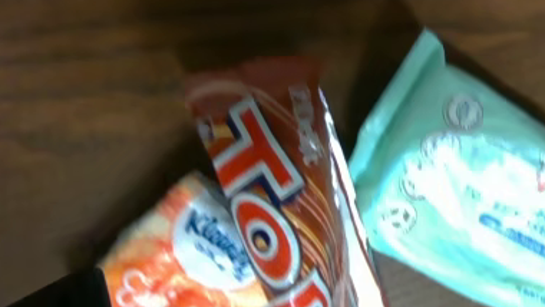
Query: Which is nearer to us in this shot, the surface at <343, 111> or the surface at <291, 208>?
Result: surface at <291, 208>
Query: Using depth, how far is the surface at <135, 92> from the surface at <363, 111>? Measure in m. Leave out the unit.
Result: 0.090
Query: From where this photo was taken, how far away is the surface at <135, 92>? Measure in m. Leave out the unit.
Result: 0.187
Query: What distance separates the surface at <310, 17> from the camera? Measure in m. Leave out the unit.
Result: 0.185
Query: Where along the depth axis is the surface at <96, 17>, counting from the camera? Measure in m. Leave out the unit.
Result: 0.184
